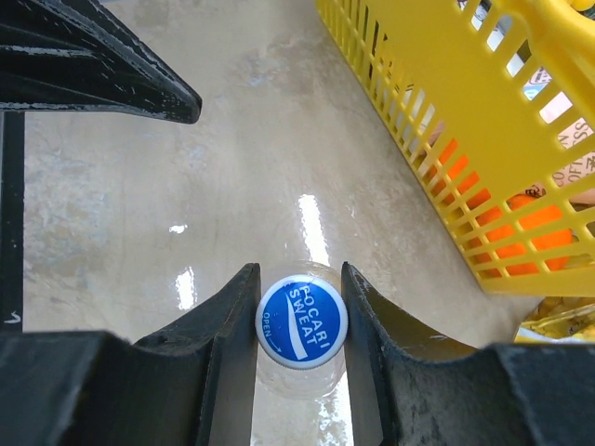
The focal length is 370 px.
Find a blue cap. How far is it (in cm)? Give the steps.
Position in the image: (302, 311)
Edge pixels: (301, 275), (301, 368)
Size in the image = 368 - 275 = 93 px
True size ≈ 2.8 cm
Distance from the camera = focal length * true size / size in the image = 370 * 2.8 / 93 = 11.1 cm
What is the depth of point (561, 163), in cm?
18.1
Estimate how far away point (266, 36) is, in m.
0.43
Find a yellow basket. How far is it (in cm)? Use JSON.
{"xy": [429, 70], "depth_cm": 25.9}
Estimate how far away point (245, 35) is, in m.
0.43
